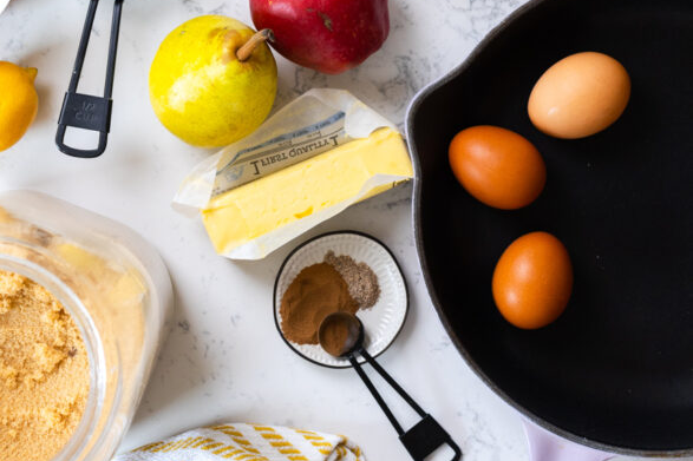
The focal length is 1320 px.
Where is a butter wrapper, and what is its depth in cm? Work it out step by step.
Position in the image: (293, 175)
Endpoints: (184, 212), (397, 129)
Size in pixels = sqrt((397 - 184)^2 + (212 - 129)^2) = 229 px
Actual size ≈ 12.5 cm
Depth = focal length * actual size / size in pixels = 1320 * 12.5 / 229 = 72.1 cm
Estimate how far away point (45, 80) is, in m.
0.748
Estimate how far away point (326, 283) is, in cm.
73.7
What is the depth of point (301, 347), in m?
0.731
